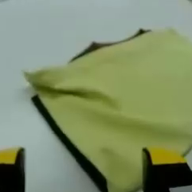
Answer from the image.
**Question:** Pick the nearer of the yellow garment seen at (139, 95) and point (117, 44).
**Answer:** Looking at the yellow garment seen at (139, 95) and point (117, 44), what sits nearer the lens is the yellow garment seen at (139, 95).

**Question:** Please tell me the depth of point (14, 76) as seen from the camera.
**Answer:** Measured from the camera, point (14, 76) is 22.2 cm away.

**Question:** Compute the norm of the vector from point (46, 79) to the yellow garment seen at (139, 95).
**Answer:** As the crow flies, point (46, 79) to the yellow garment seen at (139, 95) is 13.3 cm.

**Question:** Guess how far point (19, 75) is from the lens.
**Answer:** The distance between the lens and point (19, 75) is 22.4 cm.

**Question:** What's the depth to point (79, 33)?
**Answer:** Seen from the camera, point (79, 33) lies at a depth of 29.8 cm.

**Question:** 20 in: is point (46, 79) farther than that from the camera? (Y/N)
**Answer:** N

